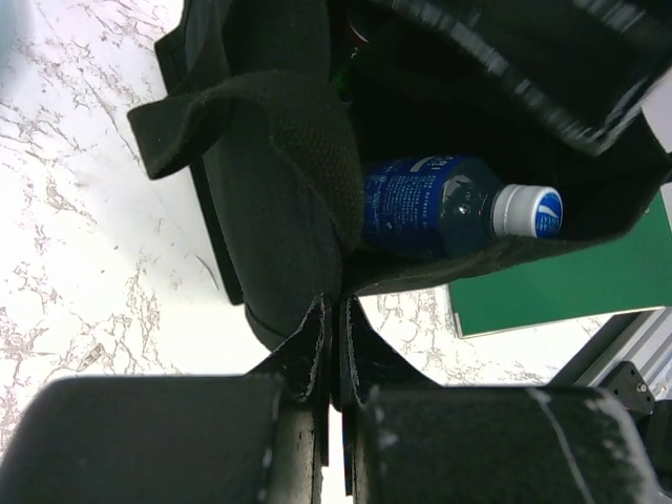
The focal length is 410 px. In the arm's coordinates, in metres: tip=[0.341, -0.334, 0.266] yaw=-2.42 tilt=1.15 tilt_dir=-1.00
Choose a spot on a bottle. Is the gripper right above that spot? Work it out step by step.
Bottle: pixel (435, 207)
Going straight down, the gripper lands at: (250, 335)
Error right in the image ~ 0.066 m
Error up in the image ~ 0.059 m
Image right, in the arm's axes = (cos(yaw), sin(yaw)) = (cos(-2.42), sin(-2.42)) = (-0.751, -0.661)
Image up, in the arm's axes = (-sin(yaw), cos(yaw)) = (0.661, -0.751)
Move = error right * image right + error up * image up = 0.066 * (-0.751, -0.661) + 0.059 * (0.661, -0.751) = (-0.011, -0.088) m
Goal = tip + move = (0.341, -0.334) + (-0.011, -0.088) = (0.330, -0.422) m
Distance to move = sqrt((-0.011)**2 + (-0.088)**2) = 0.089 m
Lined up (within 0.02 m)? 0.089 >= 0.02, so no
